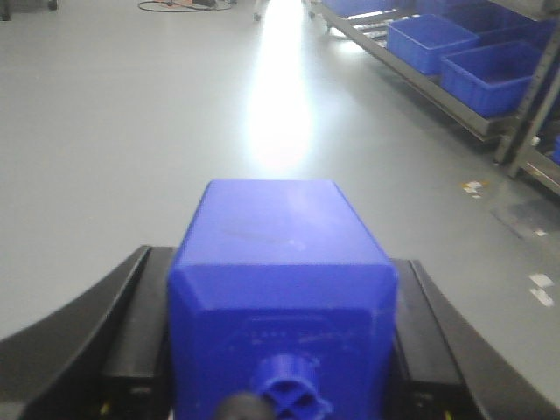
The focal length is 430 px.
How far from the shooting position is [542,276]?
1.491 meters

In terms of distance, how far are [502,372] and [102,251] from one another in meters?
1.446

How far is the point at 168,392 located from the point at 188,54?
280.0 cm

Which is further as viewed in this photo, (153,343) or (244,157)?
(244,157)

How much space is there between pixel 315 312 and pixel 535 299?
1609mm

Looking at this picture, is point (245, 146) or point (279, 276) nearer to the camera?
point (279, 276)

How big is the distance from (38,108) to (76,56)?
2.039ft

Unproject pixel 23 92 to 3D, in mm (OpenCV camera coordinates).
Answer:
(-1200, -473, 2131)

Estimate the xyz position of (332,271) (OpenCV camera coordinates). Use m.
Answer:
(0.012, 0.016, 0.084)

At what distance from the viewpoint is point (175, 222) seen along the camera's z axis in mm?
1528

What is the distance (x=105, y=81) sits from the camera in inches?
90.75

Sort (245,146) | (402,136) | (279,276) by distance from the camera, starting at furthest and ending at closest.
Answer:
(402,136)
(245,146)
(279,276)

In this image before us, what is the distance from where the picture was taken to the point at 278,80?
254.2cm

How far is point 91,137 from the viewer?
6.195 feet

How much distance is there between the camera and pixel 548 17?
163.2 cm

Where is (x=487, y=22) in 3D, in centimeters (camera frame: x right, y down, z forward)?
(117.6, -90.3, 236.2)

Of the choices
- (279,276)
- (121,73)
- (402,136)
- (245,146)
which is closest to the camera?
(279,276)

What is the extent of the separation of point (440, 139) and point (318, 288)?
2249 mm

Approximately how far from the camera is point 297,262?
8.6 cm

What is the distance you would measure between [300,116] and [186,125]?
57.9 cm

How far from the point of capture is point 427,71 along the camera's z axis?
2.175 meters

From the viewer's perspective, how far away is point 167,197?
5.356 ft
